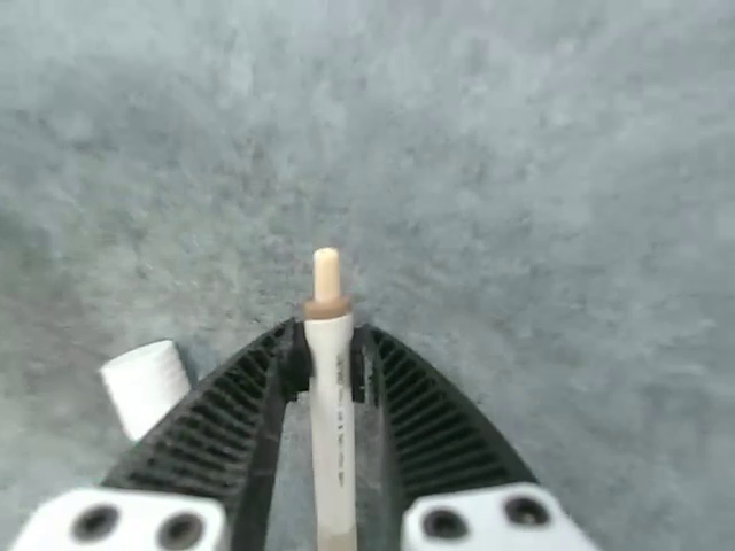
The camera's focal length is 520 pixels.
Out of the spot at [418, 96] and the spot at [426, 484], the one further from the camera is the spot at [418, 96].
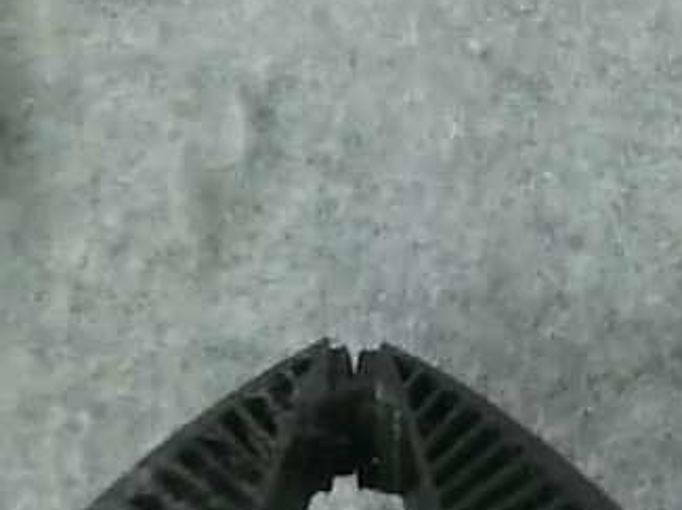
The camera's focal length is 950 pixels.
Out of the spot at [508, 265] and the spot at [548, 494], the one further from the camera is the spot at [508, 265].
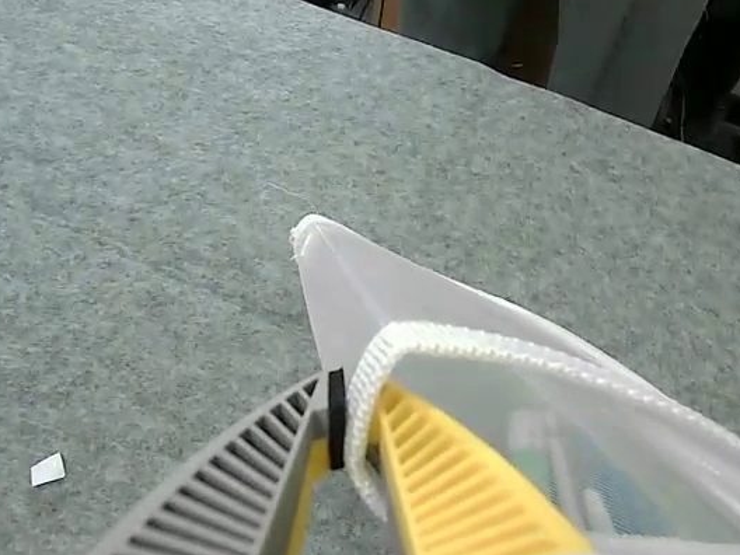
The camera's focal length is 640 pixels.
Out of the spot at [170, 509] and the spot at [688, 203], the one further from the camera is the spot at [688, 203].
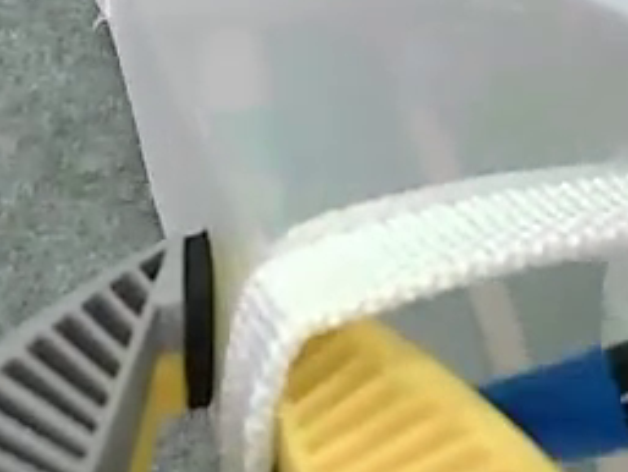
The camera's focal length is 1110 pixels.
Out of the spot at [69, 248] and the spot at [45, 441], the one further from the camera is the spot at [69, 248].
